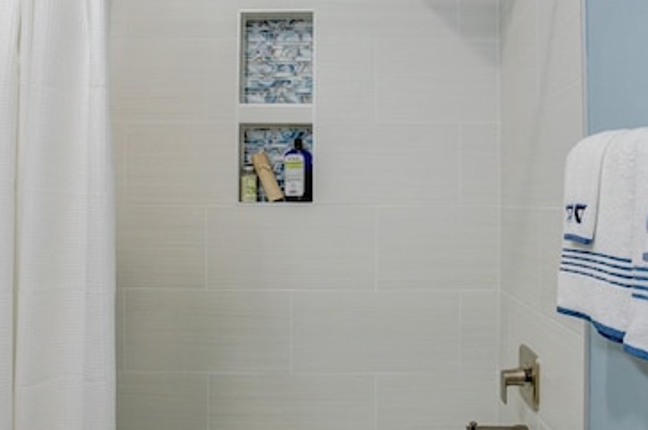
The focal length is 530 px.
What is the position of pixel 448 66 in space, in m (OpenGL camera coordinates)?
(0.42, 0.50, -1.75)

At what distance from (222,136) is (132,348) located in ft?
2.54

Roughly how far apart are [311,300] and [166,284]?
489 mm

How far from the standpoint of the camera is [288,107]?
175cm

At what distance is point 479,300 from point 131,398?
47.9 inches

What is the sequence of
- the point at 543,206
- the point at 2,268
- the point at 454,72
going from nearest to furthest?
the point at 2,268 → the point at 543,206 → the point at 454,72

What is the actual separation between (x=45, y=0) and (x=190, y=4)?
2.39ft

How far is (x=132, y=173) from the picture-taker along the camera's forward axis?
5.95ft

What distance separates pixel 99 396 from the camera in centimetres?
113

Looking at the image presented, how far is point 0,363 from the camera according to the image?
1.08m

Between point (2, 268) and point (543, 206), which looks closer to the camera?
point (2, 268)

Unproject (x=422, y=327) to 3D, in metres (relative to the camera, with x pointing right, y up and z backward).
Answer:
(0.33, -0.37, -1.76)

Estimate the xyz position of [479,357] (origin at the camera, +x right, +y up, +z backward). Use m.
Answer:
(0.52, -0.48, -1.76)

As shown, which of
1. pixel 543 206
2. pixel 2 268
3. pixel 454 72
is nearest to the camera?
pixel 2 268

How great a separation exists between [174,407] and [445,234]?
1078mm

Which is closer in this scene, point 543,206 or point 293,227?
point 543,206

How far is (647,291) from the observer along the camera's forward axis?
0.66 meters

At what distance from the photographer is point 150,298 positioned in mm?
1819

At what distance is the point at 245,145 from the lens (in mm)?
1846

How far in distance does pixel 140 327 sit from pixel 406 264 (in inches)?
36.1

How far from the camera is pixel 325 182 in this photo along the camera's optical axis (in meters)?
1.77

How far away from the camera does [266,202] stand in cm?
179
